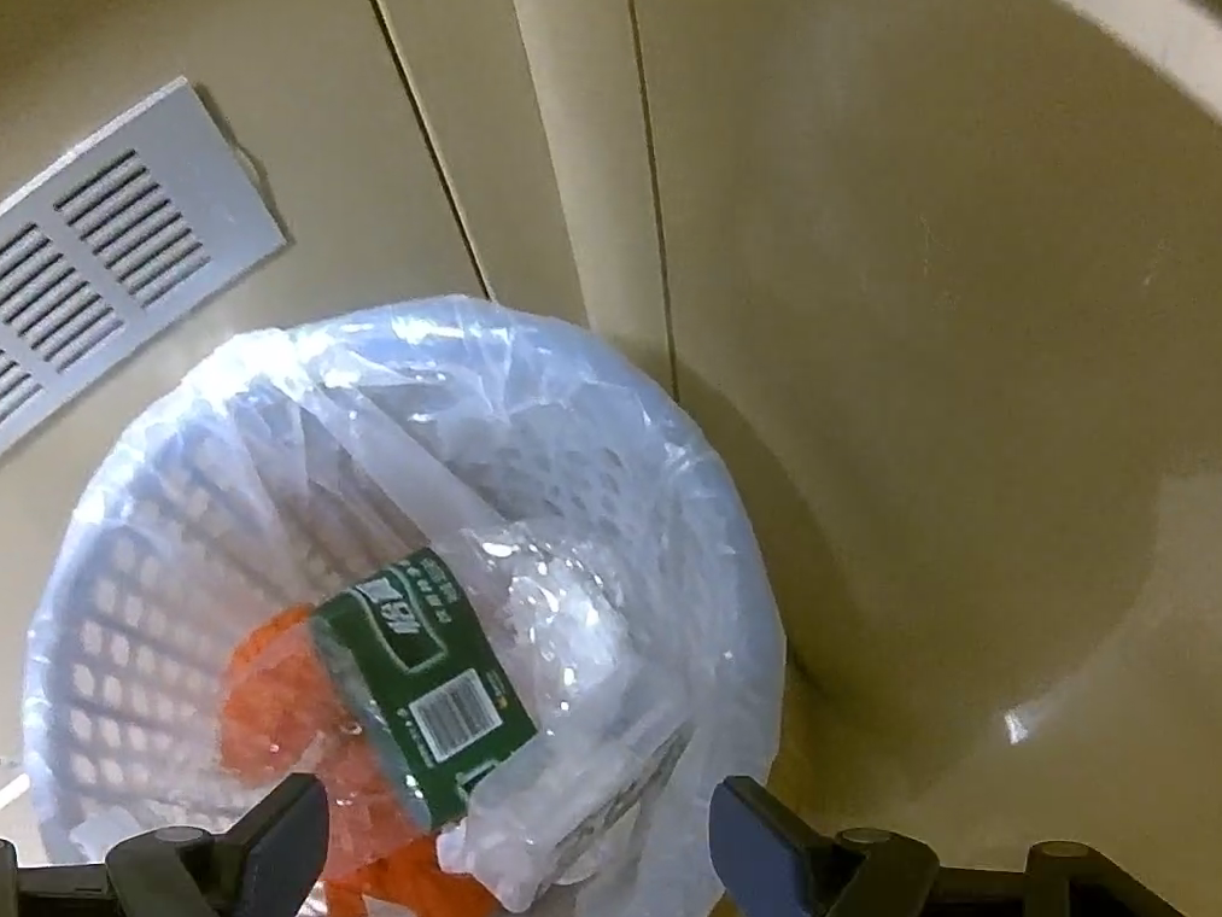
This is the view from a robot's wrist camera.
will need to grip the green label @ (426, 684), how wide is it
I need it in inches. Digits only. 2.2
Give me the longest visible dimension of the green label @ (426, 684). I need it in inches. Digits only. 3.2
